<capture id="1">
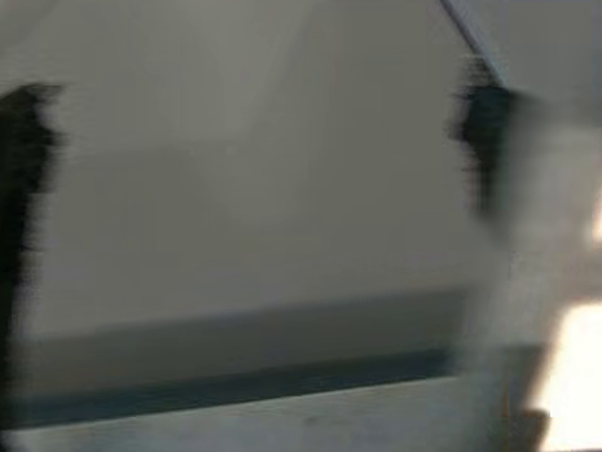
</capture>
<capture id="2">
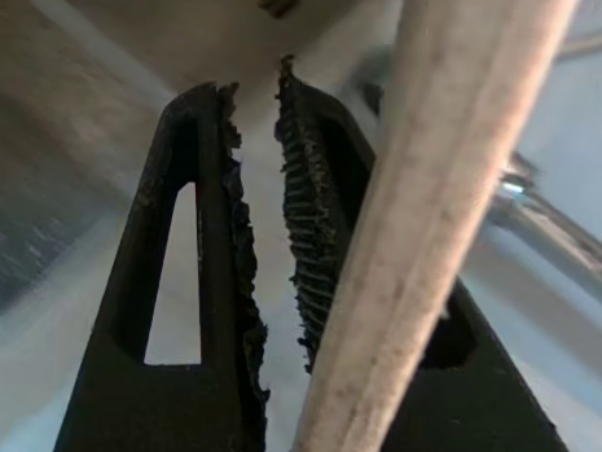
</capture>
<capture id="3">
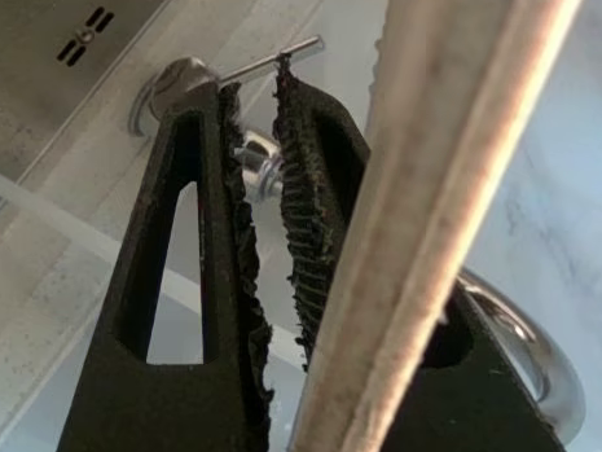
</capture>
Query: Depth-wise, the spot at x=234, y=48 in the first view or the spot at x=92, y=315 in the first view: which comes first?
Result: the spot at x=92, y=315 in the first view
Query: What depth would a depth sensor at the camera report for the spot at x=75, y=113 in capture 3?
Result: 536 mm, roughly.
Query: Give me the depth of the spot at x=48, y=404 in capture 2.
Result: 454 mm, roughly.
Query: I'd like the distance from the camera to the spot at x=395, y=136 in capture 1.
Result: The spot at x=395, y=136 in capture 1 sits about 217 mm away.
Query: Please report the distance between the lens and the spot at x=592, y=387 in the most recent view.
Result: Approximately 582 mm.
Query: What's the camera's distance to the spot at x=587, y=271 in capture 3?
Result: It's about 609 mm away.
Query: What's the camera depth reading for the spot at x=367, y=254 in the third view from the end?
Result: Approximately 188 mm.
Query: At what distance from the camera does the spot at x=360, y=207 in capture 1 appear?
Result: Around 199 mm.
